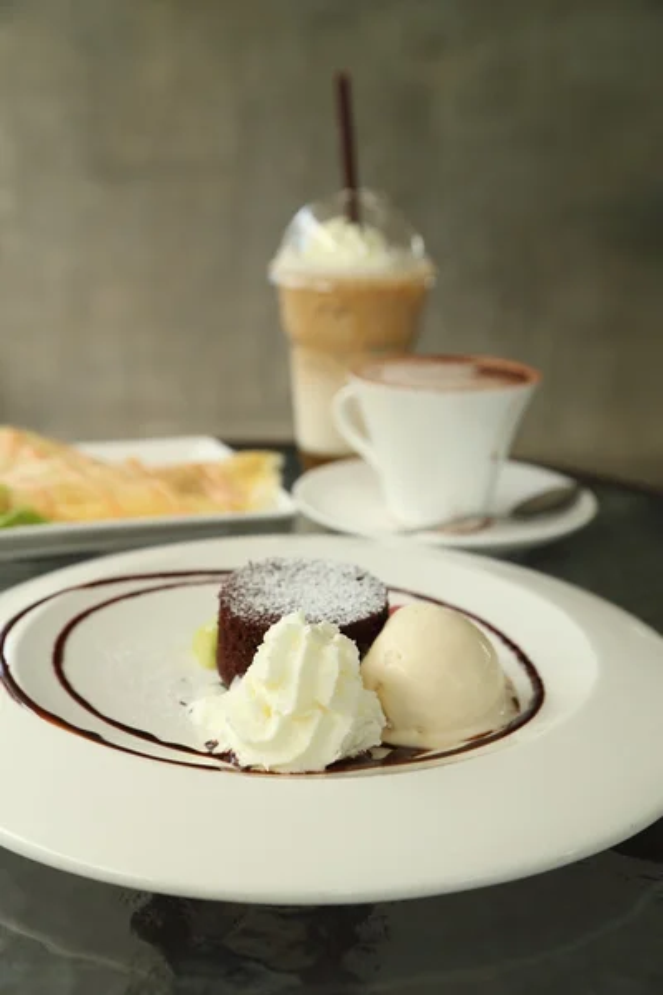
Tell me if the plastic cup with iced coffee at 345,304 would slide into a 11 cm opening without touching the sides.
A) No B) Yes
B)
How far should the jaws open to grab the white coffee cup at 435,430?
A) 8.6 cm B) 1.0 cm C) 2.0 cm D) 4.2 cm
A)
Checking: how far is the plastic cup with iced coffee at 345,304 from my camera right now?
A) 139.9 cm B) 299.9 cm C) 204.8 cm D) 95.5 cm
D)
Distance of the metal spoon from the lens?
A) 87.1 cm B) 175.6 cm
A)
